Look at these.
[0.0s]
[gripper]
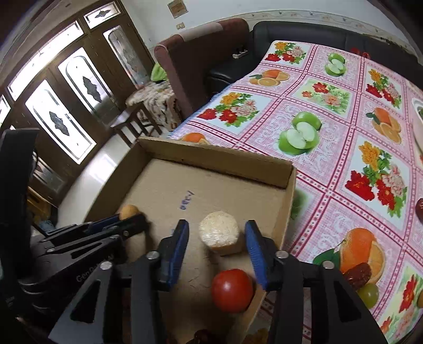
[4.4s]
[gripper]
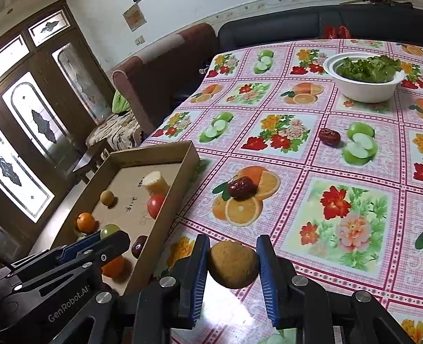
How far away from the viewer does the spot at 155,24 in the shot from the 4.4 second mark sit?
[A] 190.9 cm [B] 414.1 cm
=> A
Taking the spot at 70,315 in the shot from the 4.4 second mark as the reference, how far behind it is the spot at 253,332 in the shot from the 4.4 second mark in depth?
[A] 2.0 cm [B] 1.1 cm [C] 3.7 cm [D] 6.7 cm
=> D
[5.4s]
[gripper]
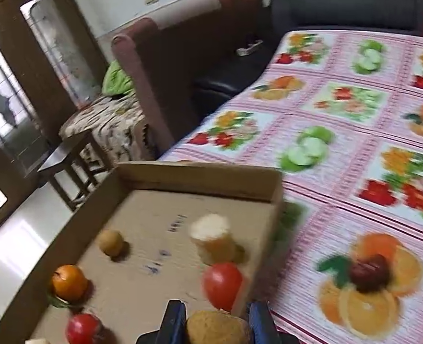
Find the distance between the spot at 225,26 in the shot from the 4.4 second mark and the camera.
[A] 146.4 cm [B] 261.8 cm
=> A
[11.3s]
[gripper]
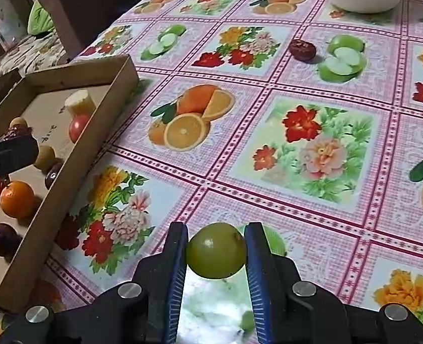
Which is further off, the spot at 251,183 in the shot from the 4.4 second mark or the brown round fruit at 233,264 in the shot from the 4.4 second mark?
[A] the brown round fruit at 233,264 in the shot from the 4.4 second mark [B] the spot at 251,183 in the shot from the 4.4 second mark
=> B
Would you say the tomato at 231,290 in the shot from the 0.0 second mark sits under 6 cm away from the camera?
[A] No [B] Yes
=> A
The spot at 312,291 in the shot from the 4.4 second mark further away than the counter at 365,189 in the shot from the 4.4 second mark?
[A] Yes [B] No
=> B
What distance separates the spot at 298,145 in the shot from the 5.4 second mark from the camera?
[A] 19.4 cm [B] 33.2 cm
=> B
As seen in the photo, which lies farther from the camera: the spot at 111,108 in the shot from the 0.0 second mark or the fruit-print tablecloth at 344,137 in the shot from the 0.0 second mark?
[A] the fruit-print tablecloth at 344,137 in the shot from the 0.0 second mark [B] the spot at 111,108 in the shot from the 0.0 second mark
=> B
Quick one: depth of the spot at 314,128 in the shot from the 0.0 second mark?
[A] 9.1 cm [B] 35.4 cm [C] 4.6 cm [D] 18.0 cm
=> D
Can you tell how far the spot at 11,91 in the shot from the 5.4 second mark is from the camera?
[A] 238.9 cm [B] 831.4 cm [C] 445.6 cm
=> A
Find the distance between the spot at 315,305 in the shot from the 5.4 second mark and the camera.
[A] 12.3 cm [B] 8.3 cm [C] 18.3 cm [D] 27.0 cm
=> C
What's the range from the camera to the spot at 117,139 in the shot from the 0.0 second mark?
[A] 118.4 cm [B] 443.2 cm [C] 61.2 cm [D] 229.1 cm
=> D
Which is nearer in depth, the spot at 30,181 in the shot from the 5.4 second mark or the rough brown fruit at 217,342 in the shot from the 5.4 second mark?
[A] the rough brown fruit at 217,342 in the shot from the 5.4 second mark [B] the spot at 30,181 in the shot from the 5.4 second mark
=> A
